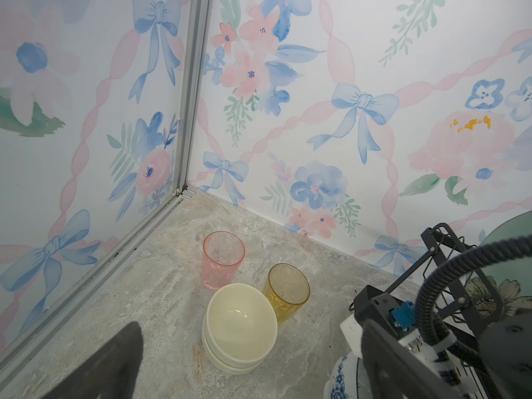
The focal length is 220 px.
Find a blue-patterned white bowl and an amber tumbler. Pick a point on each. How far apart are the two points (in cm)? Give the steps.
Blue-patterned white bowl: pixel (342, 380), depth ~ 23.6 cm
Amber tumbler: pixel (286, 290), depth ~ 41.7 cm
Gap across the image ~ 3.9 cm
Depth gap = 41.7 - 23.6 = 18.1 cm
Distance = sqrt(gap across the image**2 + depth gap**2) = sqrt(3.9**2 + 18.1**2) = 18.5 cm
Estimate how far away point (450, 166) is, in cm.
52.9
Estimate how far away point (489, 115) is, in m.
0.468
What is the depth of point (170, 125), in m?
0.567
